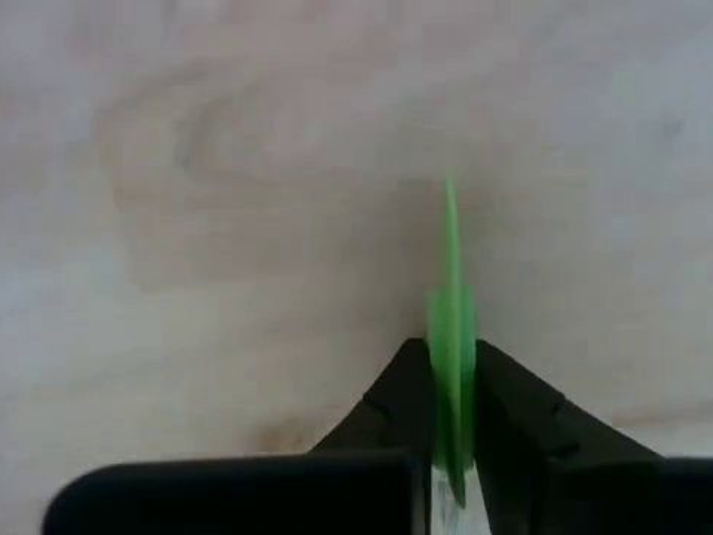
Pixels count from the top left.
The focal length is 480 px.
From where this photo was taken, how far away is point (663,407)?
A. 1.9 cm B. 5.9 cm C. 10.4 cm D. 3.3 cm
C. 10.4 cm
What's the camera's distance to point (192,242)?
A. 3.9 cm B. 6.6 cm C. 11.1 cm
C. 11.1 cm
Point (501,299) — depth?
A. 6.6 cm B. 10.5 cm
B. 10.5 cm
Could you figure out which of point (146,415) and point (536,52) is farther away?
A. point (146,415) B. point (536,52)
A. point (146,415)
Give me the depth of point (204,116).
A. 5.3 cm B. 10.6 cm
B. 10.6 cm
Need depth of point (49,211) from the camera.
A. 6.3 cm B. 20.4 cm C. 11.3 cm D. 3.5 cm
C. 11.3 cm
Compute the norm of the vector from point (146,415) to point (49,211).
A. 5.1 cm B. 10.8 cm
A. 5.1 cm
